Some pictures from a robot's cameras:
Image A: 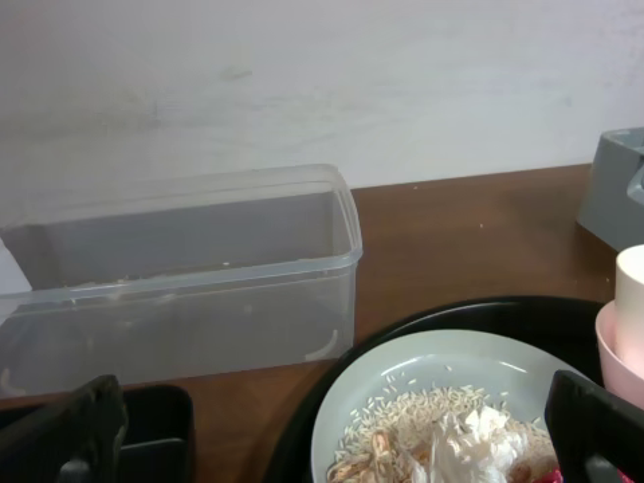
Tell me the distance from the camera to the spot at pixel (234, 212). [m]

about 0.45 m

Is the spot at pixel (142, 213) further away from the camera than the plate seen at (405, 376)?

yes

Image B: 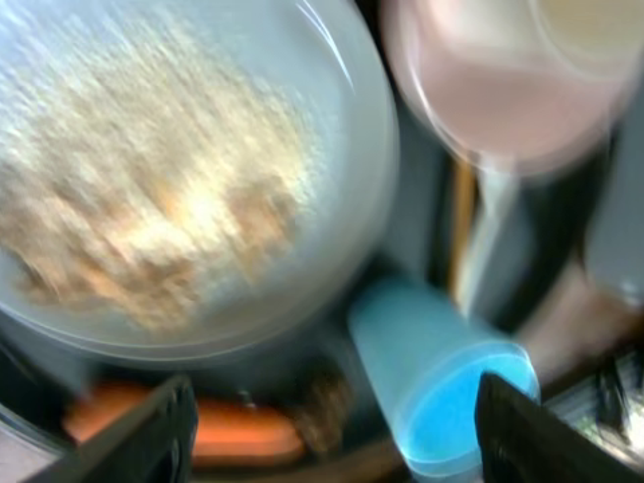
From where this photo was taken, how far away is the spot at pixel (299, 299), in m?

about 0.23 m

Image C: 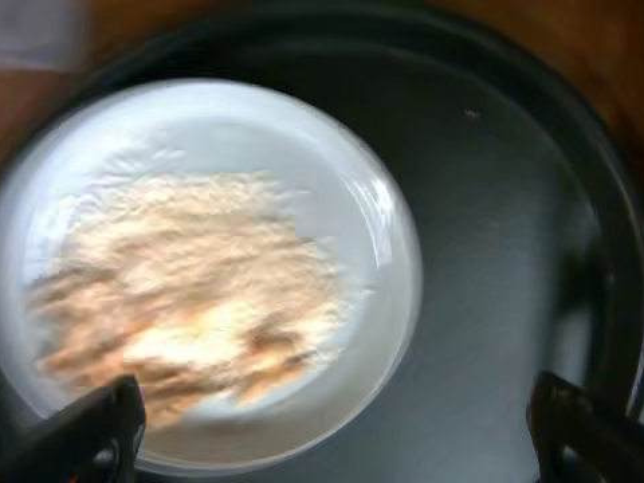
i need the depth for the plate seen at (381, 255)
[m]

about 0.22 m

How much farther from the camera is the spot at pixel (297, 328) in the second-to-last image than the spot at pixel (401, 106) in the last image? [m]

0.04 m

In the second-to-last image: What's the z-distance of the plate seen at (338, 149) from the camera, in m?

about 0.21 m

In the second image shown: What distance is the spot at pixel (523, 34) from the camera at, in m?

about 0.22 m

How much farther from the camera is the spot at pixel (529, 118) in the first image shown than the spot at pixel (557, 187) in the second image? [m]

0.32 m

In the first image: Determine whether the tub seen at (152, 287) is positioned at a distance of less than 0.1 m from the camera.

no

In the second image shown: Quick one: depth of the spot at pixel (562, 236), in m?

about 0.29 m

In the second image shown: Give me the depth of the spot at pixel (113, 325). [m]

about 0.21 m

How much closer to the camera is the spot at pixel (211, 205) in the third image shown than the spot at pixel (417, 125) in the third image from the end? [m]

0.39 m

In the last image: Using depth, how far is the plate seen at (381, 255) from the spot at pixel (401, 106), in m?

about 0.07 m

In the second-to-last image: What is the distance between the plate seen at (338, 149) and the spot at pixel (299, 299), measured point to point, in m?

about 0.08 m

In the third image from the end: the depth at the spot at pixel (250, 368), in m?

about 0.33 m

